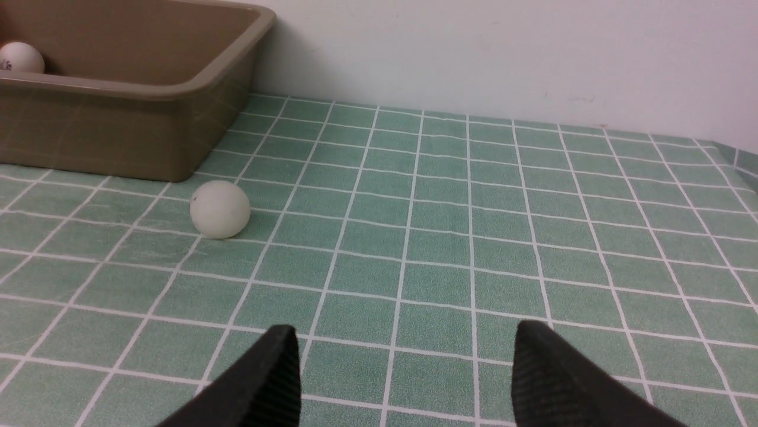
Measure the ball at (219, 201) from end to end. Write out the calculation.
Actual size ≈ 4.0 cm
Edge pixels: (219, 180), (219, 238)
Apparent size = 238 − 180 = 58 px
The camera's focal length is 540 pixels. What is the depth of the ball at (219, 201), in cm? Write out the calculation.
Distance = focal length × actual size ÷ apparent size = 540 × 4.0 ÷ 58 = 37.2 cm
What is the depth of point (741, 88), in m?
0.540
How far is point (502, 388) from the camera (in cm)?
29.0
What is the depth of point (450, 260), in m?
0.375
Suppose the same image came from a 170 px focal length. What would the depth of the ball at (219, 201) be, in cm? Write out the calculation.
Distance = focal length × actual size ÷ apparent size = 170 × 4.0 ÷ 58 = 11.7 cm
